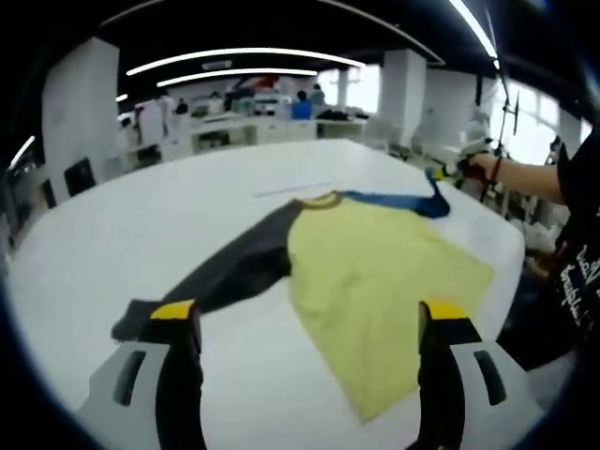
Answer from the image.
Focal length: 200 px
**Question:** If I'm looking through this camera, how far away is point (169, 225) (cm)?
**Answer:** 37.8 cm

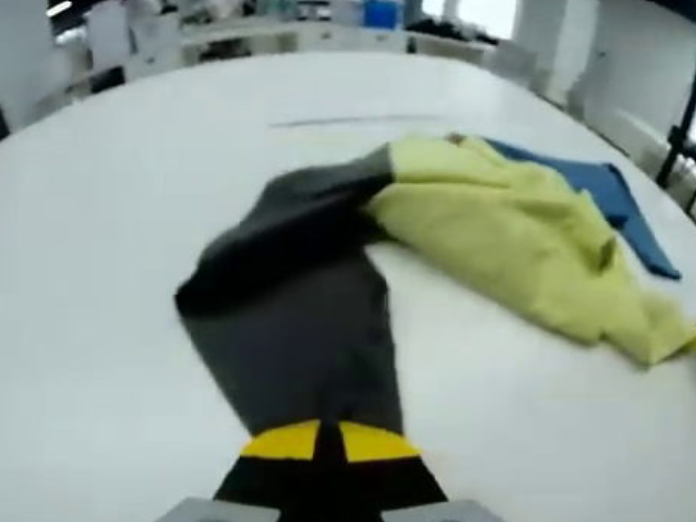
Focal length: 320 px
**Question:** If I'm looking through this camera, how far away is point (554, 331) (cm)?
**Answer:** 17.3 cm

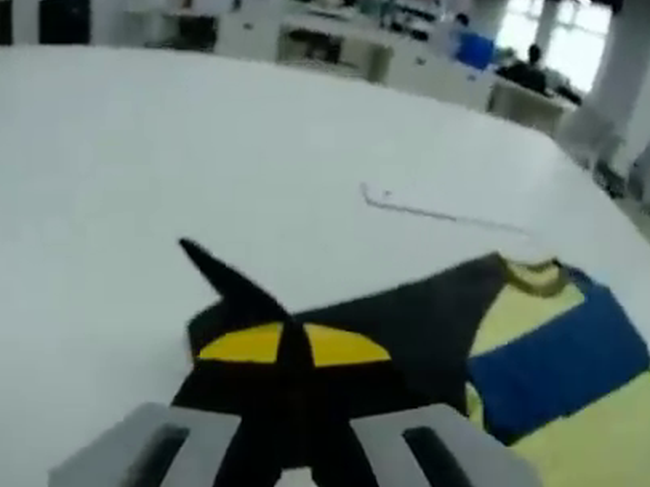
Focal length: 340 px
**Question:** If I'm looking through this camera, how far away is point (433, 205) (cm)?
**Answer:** 44.2 cm

